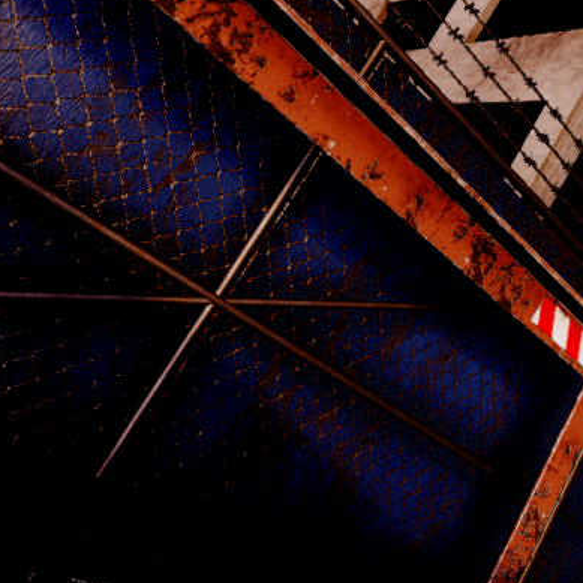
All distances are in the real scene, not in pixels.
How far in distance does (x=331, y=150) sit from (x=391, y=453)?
4.16 feet

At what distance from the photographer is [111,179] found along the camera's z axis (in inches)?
60.1

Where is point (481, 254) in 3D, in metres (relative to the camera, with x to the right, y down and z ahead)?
(0.67, -0.13, 1.63)

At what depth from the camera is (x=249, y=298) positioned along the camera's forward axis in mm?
1628

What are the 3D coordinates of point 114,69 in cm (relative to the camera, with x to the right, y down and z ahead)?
(-53, -67, 150)

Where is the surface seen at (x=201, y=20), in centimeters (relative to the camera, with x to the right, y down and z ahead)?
(-22, -68, 123)

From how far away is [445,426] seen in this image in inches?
82.6

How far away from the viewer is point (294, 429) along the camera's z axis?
6.01 feet

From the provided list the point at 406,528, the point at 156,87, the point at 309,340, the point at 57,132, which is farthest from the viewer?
the point at 406,528

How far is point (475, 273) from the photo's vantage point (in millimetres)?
1625

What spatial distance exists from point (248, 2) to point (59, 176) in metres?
0.74

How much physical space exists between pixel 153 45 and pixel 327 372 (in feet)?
4.00

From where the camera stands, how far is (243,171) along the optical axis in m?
1.67

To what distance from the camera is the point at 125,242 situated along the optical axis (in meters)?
1.47

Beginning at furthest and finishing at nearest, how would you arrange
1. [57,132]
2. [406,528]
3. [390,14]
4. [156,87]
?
[390,14] → [406,528] → [156,87] → [57,132]

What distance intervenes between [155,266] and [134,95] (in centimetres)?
53

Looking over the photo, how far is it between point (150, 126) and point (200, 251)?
0.42 m

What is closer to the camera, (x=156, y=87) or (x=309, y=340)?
(x=156, y=87)

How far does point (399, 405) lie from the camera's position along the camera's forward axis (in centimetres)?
196

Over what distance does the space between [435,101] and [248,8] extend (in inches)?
34.6

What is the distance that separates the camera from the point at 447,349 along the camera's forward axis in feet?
6.76

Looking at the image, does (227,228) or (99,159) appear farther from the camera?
(227,228)

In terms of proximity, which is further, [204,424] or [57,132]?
[204,424]
